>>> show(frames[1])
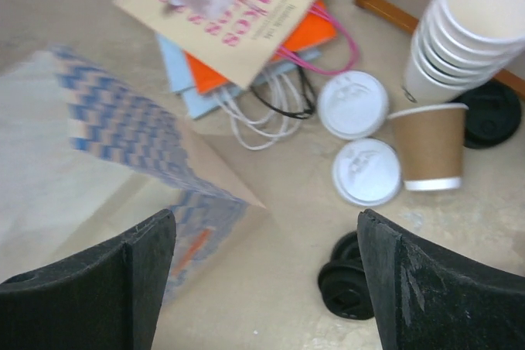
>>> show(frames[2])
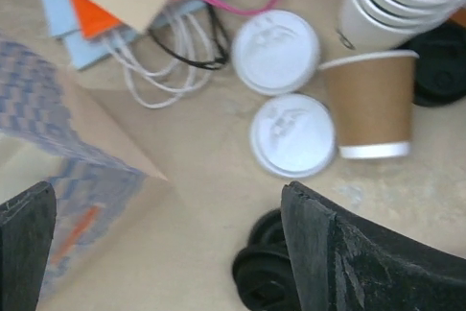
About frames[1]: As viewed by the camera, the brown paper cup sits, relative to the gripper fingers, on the right.
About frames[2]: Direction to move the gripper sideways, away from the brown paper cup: left.
